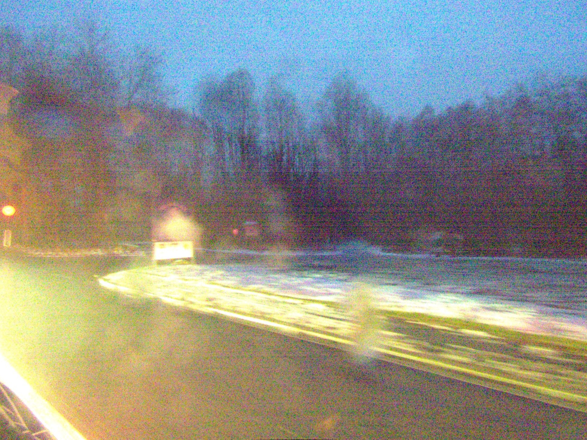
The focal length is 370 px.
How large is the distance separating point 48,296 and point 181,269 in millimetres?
5112

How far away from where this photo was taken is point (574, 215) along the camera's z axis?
37.4m

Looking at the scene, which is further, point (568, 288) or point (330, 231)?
point (330, 231)

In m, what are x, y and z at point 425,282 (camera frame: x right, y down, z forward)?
(4.11, 1.90, 11.37)

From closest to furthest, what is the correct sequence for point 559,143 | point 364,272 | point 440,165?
point 364,272 < point 559,143 < point 440,165

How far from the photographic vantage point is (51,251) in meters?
24.1

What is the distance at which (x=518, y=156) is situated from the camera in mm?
33866

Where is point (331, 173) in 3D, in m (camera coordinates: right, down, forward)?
(6.47, -7.72, 62.44)

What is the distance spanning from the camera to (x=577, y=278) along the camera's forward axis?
1294 cm

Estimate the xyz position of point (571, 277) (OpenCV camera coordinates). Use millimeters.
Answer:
(10143, 2051, 13204)

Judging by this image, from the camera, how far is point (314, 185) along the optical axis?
66266 mm

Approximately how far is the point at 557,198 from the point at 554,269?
29.3 meters

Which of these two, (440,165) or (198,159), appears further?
(198,159)

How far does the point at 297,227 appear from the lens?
1202 inches

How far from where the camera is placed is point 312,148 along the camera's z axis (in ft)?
166

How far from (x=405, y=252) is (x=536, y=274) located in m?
22.8

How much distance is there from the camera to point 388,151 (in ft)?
146

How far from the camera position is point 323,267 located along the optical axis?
16.7m

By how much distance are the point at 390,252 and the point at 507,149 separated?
15.1 metres

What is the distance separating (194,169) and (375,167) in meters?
26.6

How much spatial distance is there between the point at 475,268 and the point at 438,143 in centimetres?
3661

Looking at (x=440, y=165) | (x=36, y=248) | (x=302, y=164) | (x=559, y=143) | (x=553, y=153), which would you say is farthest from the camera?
(x=302, y=164)

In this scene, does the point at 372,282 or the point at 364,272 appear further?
the point at 364,272
